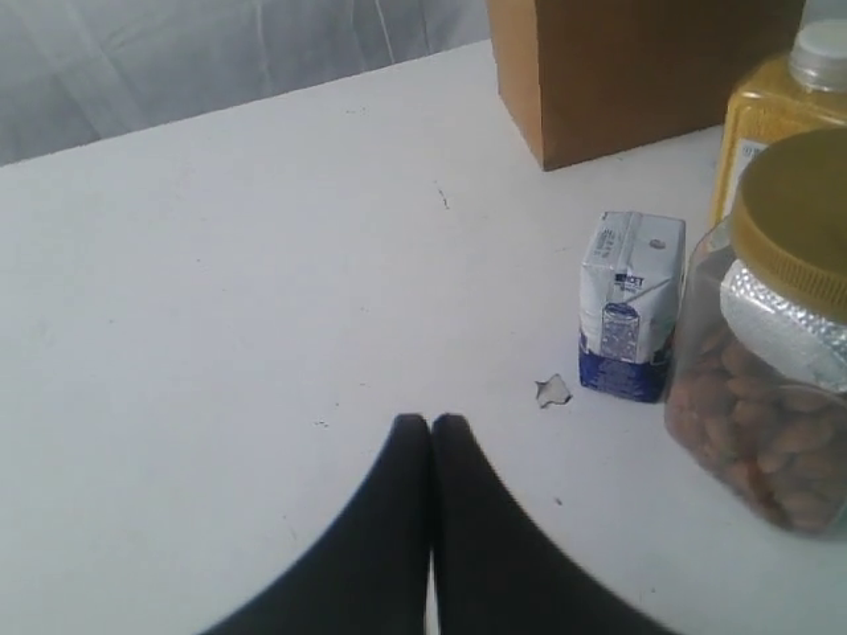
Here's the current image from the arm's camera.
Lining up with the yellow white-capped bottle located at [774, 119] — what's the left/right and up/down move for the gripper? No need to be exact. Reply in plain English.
Translate 18 centimeters right and 3 centimeters up.
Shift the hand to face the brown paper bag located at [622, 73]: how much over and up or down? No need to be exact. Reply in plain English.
Approximately 14 centimeters right and 5 centimeters up.
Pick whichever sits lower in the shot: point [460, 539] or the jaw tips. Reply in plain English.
Point [460, 539] is lower in the shot.
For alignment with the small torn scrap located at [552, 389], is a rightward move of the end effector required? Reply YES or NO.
YES
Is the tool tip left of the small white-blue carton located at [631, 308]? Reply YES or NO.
YES
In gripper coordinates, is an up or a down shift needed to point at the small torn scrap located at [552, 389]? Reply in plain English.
It's down.
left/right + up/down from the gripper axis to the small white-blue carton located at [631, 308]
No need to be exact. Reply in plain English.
Shift 10 centimeters right and 5 centimeters down.
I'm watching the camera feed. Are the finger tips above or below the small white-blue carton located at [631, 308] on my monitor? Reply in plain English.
The finger tips appear below the small white-blue carton located at [631, 308] in the shot.
